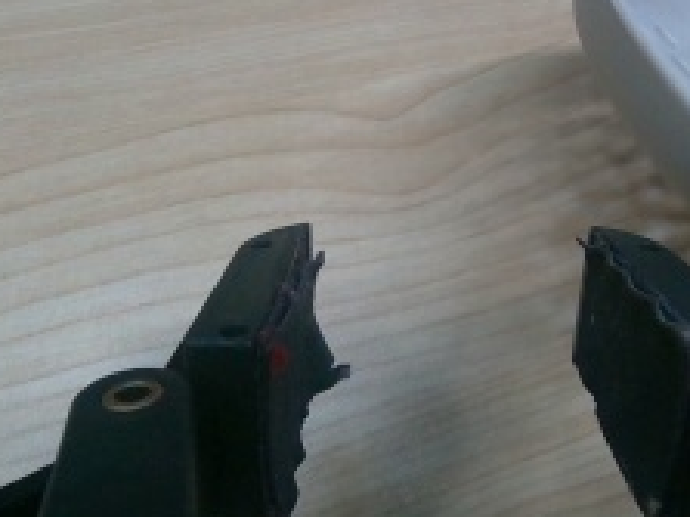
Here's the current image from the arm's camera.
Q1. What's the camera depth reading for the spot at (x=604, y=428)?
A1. 3.6 in

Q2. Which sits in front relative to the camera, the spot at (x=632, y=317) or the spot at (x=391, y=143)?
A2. The spot at (x=632, y=317)

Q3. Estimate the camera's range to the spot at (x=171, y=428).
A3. 2.6 in

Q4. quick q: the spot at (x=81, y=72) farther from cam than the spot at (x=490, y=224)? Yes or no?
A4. Yes

